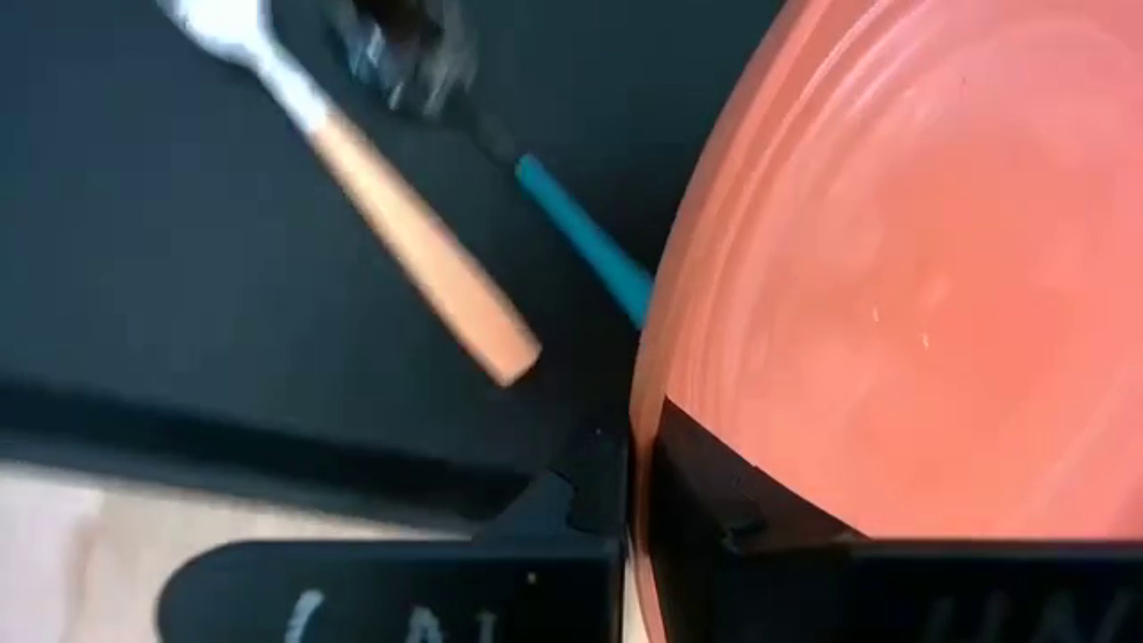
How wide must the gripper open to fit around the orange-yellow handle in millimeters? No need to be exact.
21 mm
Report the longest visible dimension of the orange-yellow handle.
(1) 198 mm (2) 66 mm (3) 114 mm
(3) 114 mm
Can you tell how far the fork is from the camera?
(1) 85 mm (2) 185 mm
(2) 185 mm
